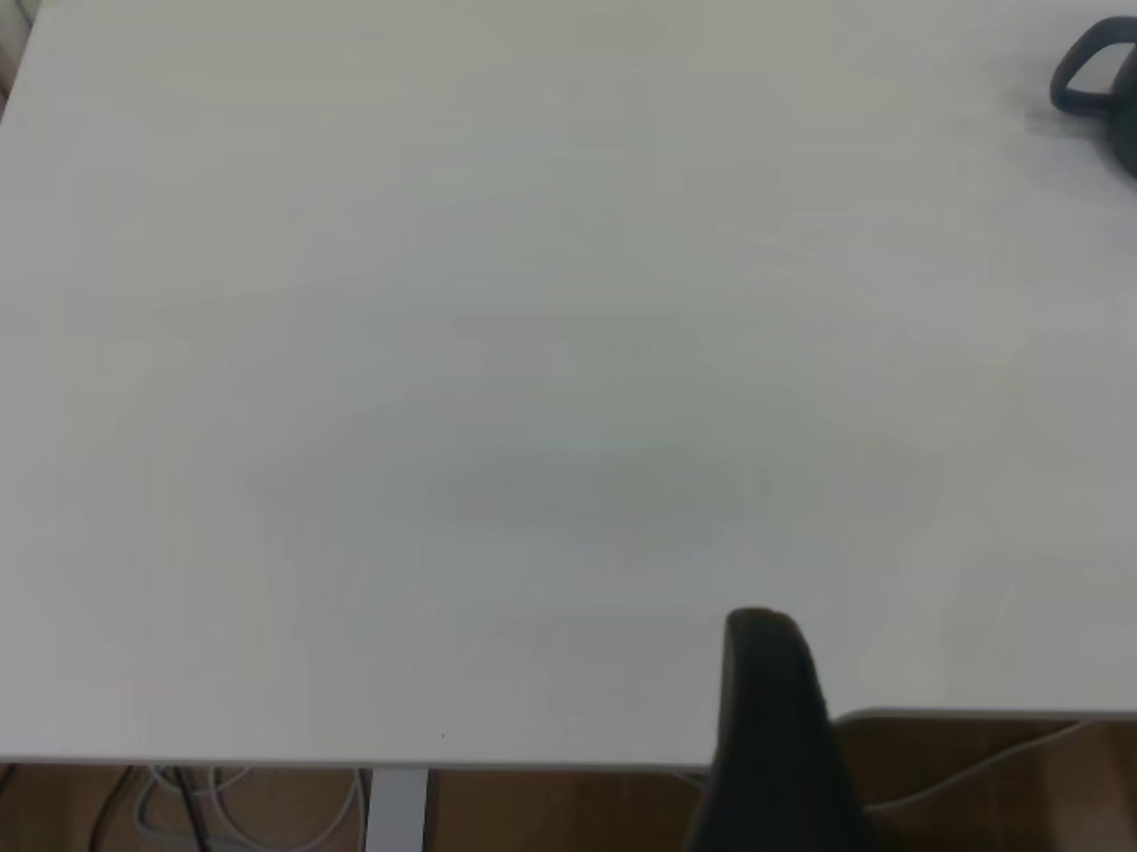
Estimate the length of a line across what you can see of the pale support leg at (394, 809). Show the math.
Physical span ≈ 6.2 cm
Endpoints: (370, 808), (425, 812)
Span in the image = √((425 − 370)² + (812 − 808)²) = 55 px
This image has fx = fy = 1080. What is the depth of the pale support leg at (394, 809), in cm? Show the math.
Depth = focal length × physical span ÷ span in the image = 1080 × 6.2 ÷ 55 = 121.7 cm
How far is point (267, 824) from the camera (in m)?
1.245
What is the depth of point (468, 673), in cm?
46.3
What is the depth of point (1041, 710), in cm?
45.5
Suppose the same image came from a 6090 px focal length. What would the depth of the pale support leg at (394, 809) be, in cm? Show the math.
Depth = focal length × physical span ÷ span in the image = 6090 × 6.2 ÷ 55 = 686.5 cm
